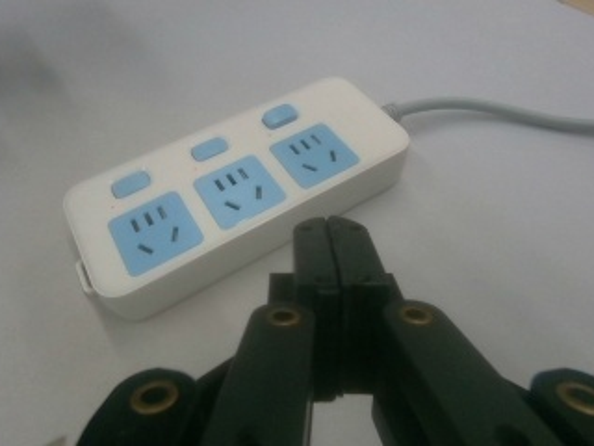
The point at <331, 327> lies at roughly 8 centimetres from the camera.
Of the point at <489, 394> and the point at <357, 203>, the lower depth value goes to the point at <489, 394>.
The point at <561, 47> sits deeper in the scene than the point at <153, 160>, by 10 centimetres.
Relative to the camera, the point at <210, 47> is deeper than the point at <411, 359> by 24 centimetres.
